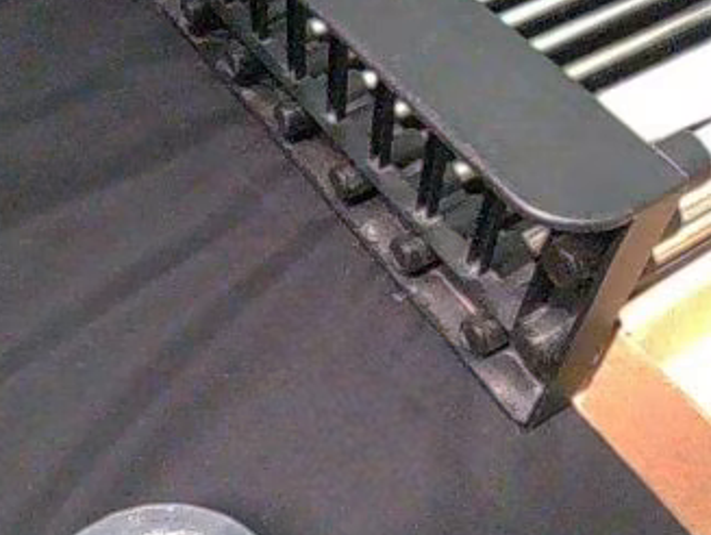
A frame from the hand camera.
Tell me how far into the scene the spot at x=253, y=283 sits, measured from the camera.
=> Roughly 25.0 cm from the viewpoint.
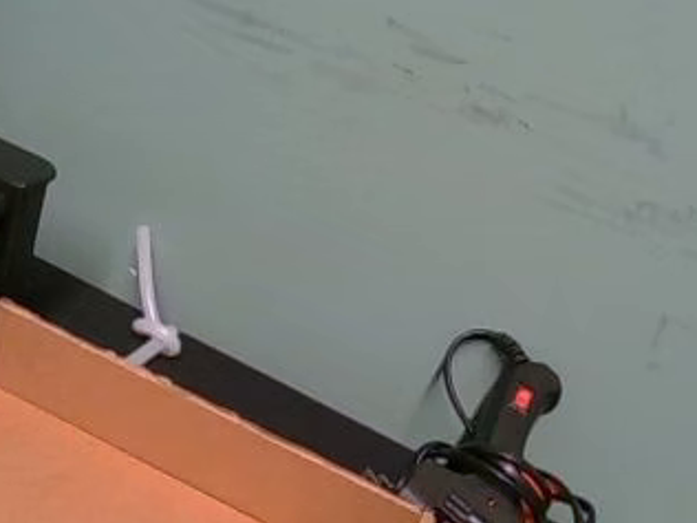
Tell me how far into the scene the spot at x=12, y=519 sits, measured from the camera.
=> Roughly 30.7 cm from the viewpoint.
